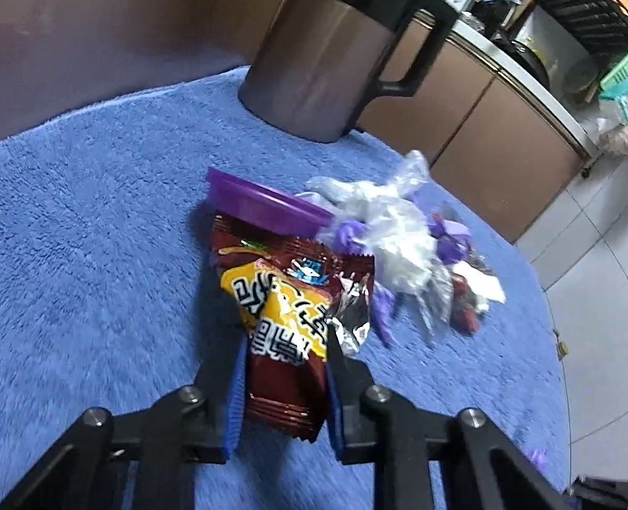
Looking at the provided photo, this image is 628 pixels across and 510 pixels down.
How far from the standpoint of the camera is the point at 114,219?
166 mm

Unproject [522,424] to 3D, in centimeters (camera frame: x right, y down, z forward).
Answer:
(19.0, 15.0, 21.0)

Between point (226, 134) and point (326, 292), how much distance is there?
0.222 metres

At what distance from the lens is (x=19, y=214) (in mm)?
129

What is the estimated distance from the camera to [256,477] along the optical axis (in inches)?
4.54

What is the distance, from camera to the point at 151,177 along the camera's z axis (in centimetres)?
20.4

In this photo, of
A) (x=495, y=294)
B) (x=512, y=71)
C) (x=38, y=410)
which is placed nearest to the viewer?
(x=38, y=410)

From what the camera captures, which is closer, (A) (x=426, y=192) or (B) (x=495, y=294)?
(B) (x=495, y=294)

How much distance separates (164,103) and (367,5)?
0.237 m

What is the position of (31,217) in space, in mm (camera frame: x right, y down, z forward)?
(-166, -22, 133)

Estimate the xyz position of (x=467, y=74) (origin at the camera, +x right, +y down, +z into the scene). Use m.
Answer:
(0.508, -0.574, 0.823)

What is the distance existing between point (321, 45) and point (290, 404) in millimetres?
329

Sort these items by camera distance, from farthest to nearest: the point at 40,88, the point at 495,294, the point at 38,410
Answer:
1. the point at 495,294
2. the point at 40,88
3. the point at 38,410

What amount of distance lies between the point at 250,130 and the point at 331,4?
6.48 inches

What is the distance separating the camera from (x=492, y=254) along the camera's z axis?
402 millimetres

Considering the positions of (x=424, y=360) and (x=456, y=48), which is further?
(x=456, y=48)

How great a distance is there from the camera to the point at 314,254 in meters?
0.151

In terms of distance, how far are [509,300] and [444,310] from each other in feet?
0.627

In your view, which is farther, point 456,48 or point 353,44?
point 456,48

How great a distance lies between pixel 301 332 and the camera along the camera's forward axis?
0.100m

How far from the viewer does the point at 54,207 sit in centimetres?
14.6

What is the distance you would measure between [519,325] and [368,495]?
28.2 centimetres

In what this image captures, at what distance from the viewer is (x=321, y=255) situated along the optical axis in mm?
151
